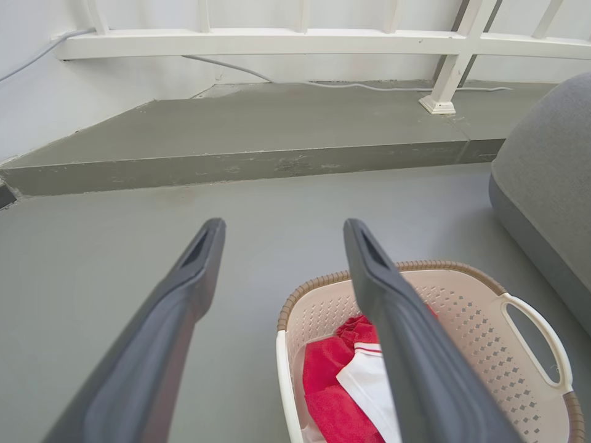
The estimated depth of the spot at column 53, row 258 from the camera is 48.1cm.
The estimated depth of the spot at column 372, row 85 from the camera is 87.5cm.
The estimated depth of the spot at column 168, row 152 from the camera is 58.3cm.
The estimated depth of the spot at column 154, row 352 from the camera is 6.2cm.
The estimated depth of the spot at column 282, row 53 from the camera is 59.3cm.
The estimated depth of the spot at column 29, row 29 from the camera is 43.6cm.
